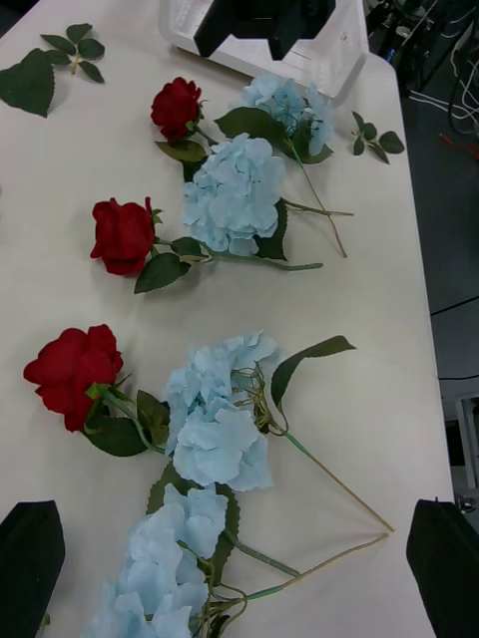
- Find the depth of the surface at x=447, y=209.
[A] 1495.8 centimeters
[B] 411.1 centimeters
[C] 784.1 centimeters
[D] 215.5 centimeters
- D
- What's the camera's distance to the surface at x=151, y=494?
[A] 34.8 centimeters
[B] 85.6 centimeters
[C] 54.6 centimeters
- A
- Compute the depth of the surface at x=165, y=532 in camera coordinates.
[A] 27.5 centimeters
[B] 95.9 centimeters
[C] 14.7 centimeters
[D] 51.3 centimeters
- A
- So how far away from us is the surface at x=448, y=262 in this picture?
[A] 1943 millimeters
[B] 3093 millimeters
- A
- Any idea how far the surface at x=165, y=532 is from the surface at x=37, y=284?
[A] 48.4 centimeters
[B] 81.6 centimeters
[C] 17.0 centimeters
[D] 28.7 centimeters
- D
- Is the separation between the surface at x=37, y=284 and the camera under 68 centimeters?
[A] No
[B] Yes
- B
